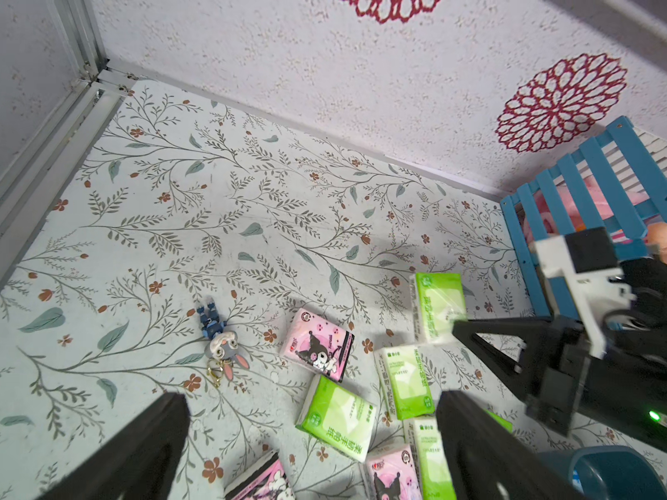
The point at (379, 158) and the point at (25, 98): distance (inches)?
Answer: approximately 20.5in
Where in the image can you see the small rabbit keychain?
Answer: (219, 343)
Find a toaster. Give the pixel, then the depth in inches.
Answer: This photo doesn't show any toaster.
